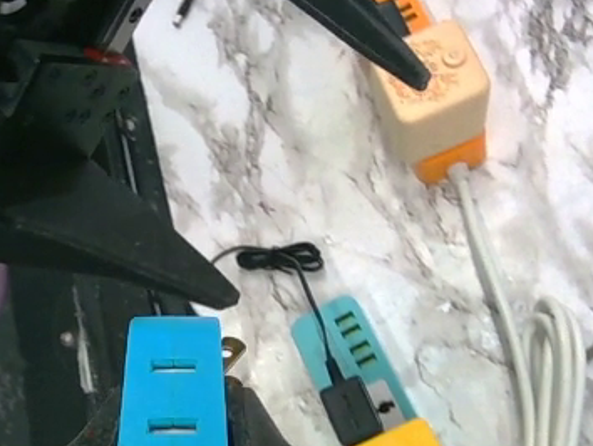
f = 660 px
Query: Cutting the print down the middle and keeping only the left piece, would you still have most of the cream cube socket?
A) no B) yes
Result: A
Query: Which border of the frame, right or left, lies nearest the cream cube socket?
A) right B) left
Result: A
